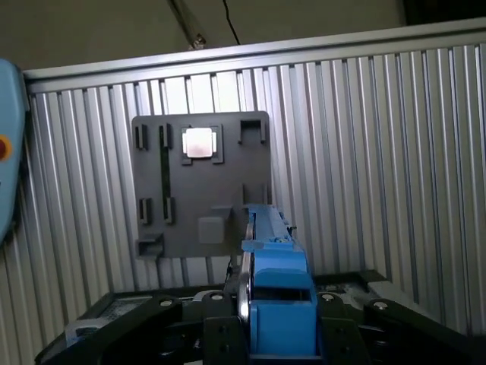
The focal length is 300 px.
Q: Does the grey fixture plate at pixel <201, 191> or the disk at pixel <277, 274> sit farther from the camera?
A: grey fixture plate
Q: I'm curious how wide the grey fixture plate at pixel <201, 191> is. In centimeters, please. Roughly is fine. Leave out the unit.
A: 21
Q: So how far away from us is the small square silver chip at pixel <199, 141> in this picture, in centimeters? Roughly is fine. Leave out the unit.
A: 43
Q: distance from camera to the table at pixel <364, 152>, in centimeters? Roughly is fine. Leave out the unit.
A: 45
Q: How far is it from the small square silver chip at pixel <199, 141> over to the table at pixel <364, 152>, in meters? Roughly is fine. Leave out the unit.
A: 0.25
